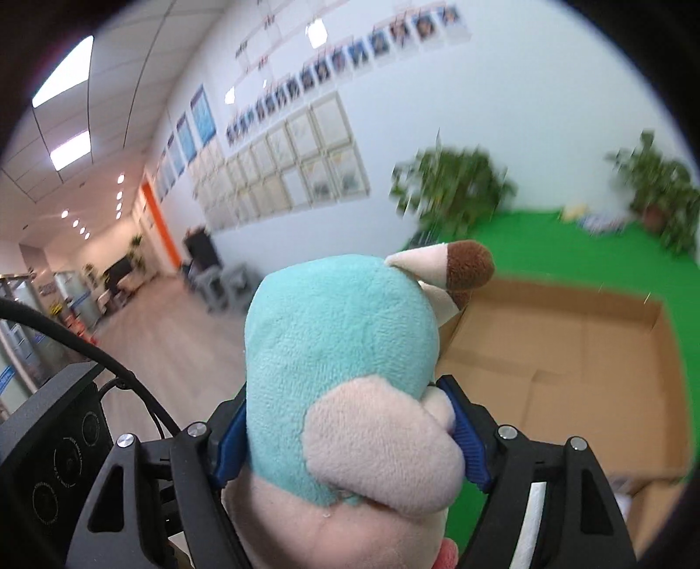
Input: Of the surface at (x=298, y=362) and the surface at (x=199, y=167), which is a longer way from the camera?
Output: The surface at (x=199, y=167)
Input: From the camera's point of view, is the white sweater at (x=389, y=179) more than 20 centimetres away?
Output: Not in view
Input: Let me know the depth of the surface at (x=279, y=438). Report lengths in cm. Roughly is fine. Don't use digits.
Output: Seven centimetres
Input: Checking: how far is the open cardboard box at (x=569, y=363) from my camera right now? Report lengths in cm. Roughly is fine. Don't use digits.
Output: Thirty-four centimetres
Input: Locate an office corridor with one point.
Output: (x=145, y=315)
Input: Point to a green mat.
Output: (x=547, y=237)
